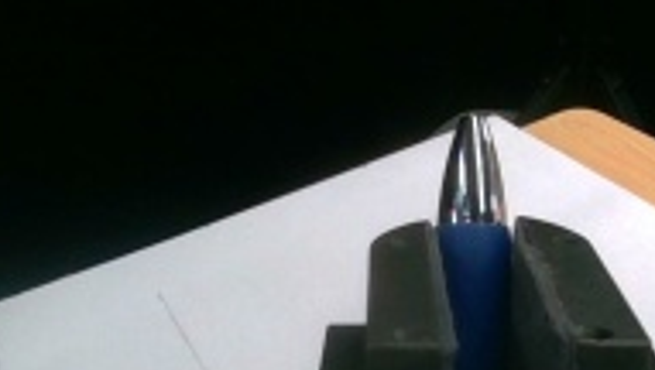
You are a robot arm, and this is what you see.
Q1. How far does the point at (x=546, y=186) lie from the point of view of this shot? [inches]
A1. Somewhere near 19.8 in.

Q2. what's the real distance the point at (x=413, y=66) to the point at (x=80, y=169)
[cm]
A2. Close to 48.3 cm.

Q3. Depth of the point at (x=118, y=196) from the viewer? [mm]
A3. Somewhere near 920 mm.

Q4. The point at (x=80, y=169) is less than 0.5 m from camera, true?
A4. Nope

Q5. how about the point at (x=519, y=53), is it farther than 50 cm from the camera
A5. Yep

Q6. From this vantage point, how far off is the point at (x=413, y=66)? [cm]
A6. Depth: 109.7 cm.

